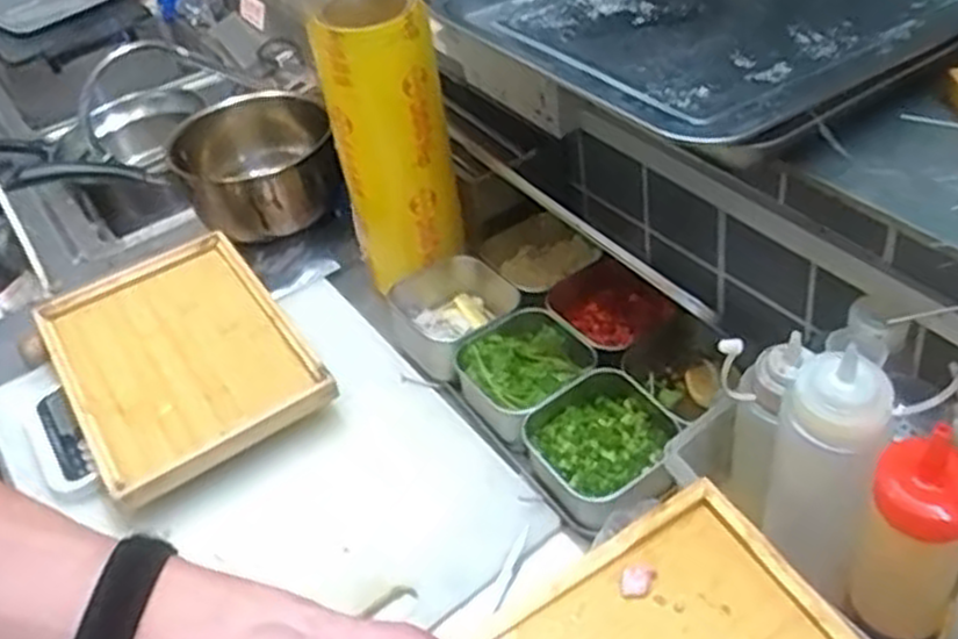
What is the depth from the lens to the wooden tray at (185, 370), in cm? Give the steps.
Edges: (73, 415), (282, 310)
Physical size across the view ~ 21.7 cm
Apparent size = sqrt((282 - 73)**2 + (415 - 310)**2) = 234 px
Focal length ~ 900 px
Depth = focal length * physical size / apparent size = 900 * 21.7 / 234 = 83.5 cm
